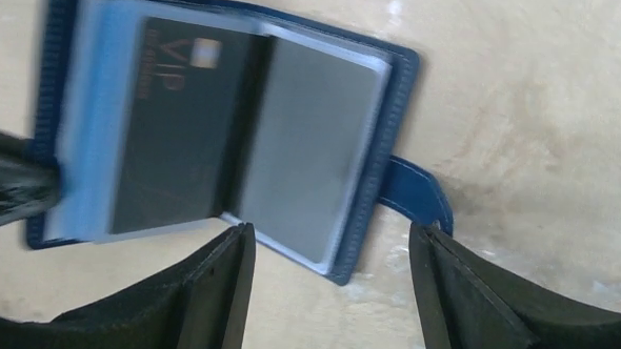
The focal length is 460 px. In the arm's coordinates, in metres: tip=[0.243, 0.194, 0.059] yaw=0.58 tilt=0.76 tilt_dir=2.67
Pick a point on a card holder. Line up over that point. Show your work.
Card holder: at (394, 184)
Where the gripper would land: (376, 187)
Gap right in the picture: about 0.006 m
Gap up in the picture: about 0.001 m
Picture right, in the arm's axes = (cos(yaw), sin(yaw)) = (cos(0.58), sin(0.58)) = (0.836, 0.548)
Picture up, in the arm's axes = (-sin(yaw), cos(yaw)) = (-0.548, 0.836)
Move = gap right * picture right + gap up * picture up = 0.006 * (0.836, 0.548) + 0.001 * (-0.548, 0.836) = (0.004, 0.004) m
Goal = tip + move = (0.243, 0.194) + (0.004, 0.004) = (0.247, 0.198) m
Length of the move = sqrt(0.004^2 + 0.004^2) = 0.006 m
Already lined up (within 0.02 m)? 0.006 < 0.02, so yes
